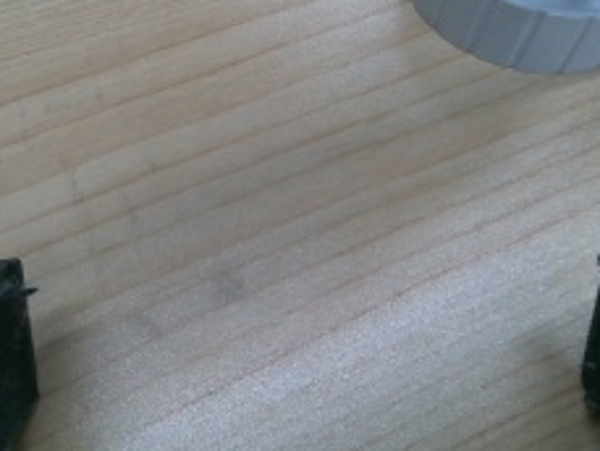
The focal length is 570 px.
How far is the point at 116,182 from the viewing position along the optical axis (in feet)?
0.36

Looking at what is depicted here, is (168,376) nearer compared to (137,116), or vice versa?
(168,376)

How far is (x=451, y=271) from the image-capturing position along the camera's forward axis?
0.349 ft

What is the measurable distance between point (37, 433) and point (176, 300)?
31mm

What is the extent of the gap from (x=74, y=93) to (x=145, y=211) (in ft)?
0.11

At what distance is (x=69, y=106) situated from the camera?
118 millimetres

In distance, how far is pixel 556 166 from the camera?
11.9 cm

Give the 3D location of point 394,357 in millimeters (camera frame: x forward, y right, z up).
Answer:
(98, 16, -23)

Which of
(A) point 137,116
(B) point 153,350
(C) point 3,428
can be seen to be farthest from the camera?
(A) point 137,116

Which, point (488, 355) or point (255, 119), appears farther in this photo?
point (255, 119)

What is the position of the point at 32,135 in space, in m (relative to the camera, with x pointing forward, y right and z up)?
(0.114, -0.056, 0.019)

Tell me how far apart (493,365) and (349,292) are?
1.06 inches

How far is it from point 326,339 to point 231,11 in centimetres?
8.2

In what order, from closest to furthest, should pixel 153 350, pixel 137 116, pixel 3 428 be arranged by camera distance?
pixel 3 428 < pixel 153 350 < pixel 137 116

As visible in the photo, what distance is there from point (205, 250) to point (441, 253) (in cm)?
4.4

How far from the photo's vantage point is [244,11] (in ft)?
0.44

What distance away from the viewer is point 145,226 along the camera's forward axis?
106 mm

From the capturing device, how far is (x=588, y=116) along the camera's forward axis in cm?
12.6

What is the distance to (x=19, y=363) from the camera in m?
0.08

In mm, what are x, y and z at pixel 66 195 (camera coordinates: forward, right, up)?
(108, -46, 6)

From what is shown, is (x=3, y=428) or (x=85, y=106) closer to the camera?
(x=3, y=428)

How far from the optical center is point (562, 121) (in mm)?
125
